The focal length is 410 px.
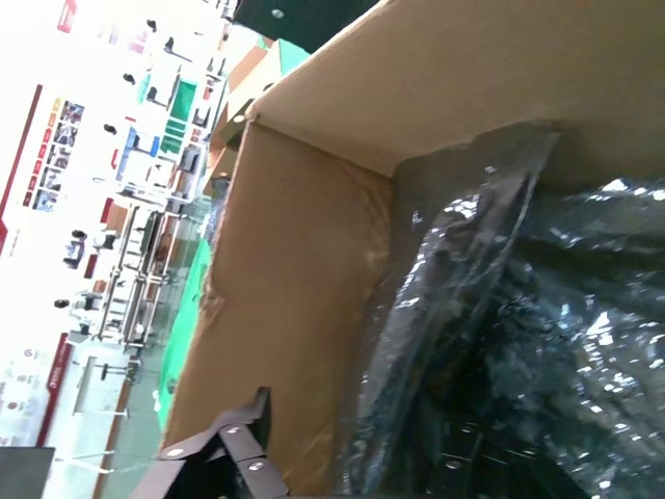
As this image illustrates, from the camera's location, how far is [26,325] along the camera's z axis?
6.34 meters

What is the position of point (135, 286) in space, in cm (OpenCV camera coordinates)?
(-301.2, 60.0, 629.4)

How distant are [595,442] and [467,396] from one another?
0.06 m

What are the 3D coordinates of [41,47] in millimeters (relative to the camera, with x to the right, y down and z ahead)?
(-4354, -3021, 6079)

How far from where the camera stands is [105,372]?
266.76 inches

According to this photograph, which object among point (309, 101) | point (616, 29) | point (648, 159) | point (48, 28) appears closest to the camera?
point (616, 29)

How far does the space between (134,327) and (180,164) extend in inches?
107.11

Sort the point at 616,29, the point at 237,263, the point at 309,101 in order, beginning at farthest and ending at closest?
1. the point at 237,263
2. the point at 309,101
3. the point at 616,29

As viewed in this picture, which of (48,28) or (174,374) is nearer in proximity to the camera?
(174,374)

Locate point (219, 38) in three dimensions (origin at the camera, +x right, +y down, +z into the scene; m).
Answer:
(-1.848, -3.505, 6.798)

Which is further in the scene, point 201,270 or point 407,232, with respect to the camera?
point 201,270

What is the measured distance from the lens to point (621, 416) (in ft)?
0.52

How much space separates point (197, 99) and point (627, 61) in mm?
7114

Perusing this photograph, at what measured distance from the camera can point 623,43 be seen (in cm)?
10.3

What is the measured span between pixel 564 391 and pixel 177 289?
241.73 inches

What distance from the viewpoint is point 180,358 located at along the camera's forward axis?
1.08 meters

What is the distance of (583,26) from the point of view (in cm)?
10.1

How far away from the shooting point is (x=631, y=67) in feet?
0.36

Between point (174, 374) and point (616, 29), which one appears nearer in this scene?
point (616, 29)

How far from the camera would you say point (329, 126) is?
214 millimetres

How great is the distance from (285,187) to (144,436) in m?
6.10

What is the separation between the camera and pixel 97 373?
674.2 cm

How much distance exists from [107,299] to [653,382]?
7017 mm
